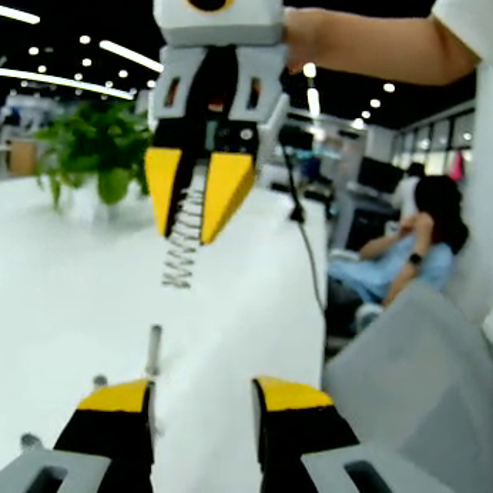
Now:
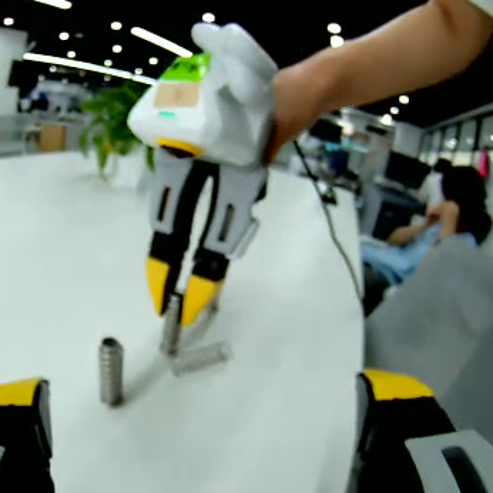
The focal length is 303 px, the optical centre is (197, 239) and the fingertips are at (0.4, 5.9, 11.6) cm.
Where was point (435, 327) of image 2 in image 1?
[396, 381]
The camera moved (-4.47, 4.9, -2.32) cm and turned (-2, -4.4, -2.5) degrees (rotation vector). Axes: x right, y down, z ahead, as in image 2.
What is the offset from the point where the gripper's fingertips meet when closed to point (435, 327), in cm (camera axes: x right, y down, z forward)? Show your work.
Match in image 1: (396, 381)
Lens distortion: too large to triangulate
Depth ~ 22.1 cm
Right of the camera ~ 23.4 cm
Down from the camera ~ 8.7 cm
From the fingertips = (right, down, depth) - fingertips = (23.4, 8.7, 22.1) - (0.4, 5.9, 11.6) = (23.0, 2.8, 10.5) cm
Between the fingers? no
